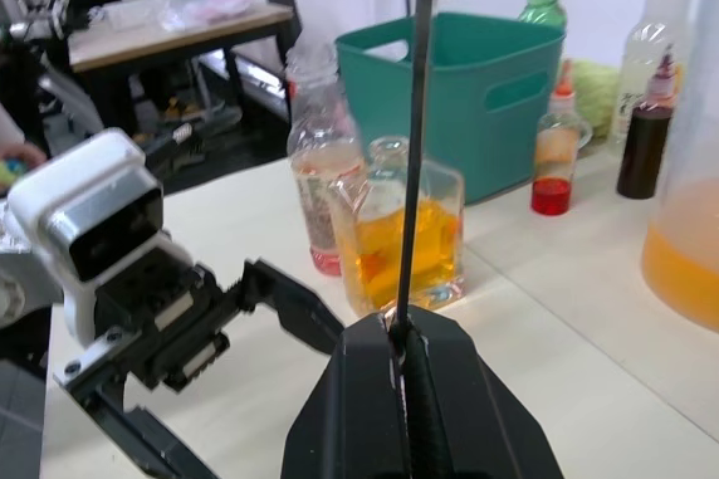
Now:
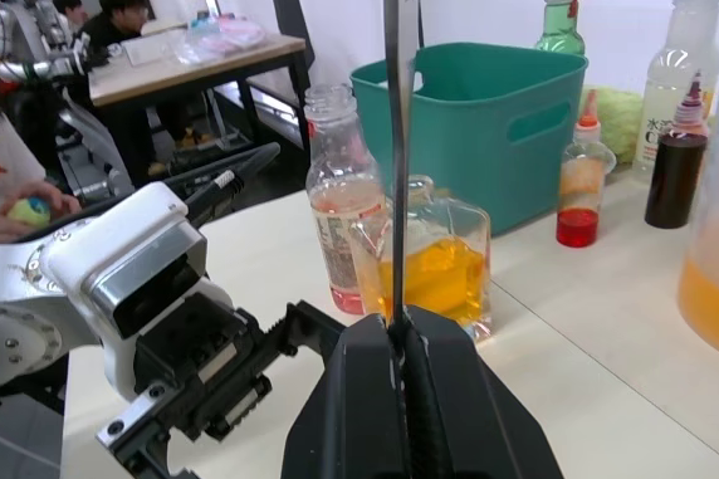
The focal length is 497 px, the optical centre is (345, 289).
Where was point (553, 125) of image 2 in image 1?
[531, 94]
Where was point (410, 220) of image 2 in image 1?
[386, 180]
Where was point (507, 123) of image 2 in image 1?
[485, 91]
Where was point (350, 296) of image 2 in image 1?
[328, 257]
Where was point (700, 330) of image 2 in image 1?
[660, 292]
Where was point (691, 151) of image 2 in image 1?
[661, 123]
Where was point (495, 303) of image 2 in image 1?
[468, 266]
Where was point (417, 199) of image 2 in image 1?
[394, 159]
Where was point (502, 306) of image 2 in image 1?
[474, 269]
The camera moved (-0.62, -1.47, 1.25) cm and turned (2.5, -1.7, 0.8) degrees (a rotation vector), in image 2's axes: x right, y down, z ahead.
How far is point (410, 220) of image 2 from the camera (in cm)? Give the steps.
Match in image 1: (386, 180)
Lens distortion: small
Corrected for the turn = (386, 180) rotated by (-2.5, 1.7, -0.8) degrees = (399, 202)
Disparity in y = 202 - 220 = -18 px
Pixels from centre = 202 - 289 = -87 px
Depth = (focal length * move down - pixels from centre * move ahead) / disparity = (497 * (-1.47) - (-87) * 1.25) / (-18) = (-730.59 - (-108.75)) / (-18) = -621.84 / (-18) = 34.5 cm
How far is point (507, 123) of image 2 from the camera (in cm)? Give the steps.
Match in image 1: (485, 91)
Lens distortion: small
Corrected for the turn = (485, 91) rotated by (-2.5, 1.7, -0.8) degrees = (496, 112)
Disparity in x = 496 - 507 = -11 px
Pixels from centre = 496 - 345 = 151 px
Depth = (focal length * move right - pixels from centre * move ahead) / disparity = (497 * (-0.62) - 151 * 1.25) / (-11) = (-308.14 - 188.75) / (-11) = -496.89 / (-11) = 45.2 cm
